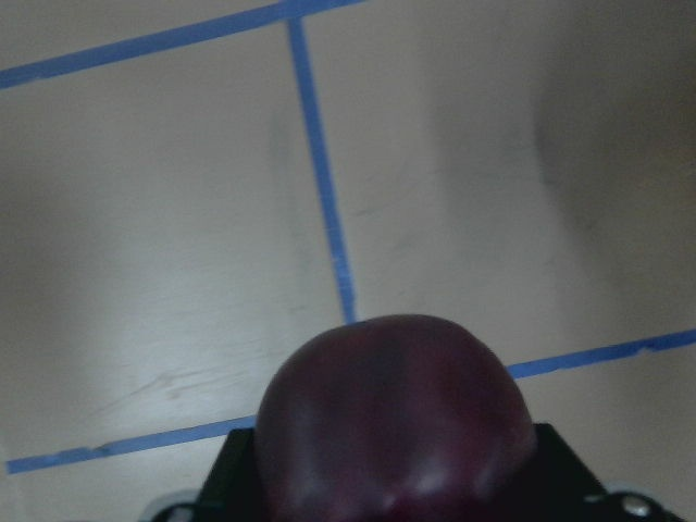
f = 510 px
Measured in 3D, the distance from the spot at x=452, y=324 to the spot at x=215, y=430 is 247 mm.
The vector from the spot at x=78, y=371 to the spot at x=579, y=326 has a length of 319 mm.
The distance from the camera to the spot at x=12, y=74 comes out to 288 mm.
The image puts the spot at x=452, y=324 at a depth of 135 mm.
Relative to the camera, the spot at x=579, y=326 sits at a depth of 315 mm.
Of the spot at x=348, y=345 and the spot at x=78, y=371, nearest the camera position is the spot at x=348, y=345.
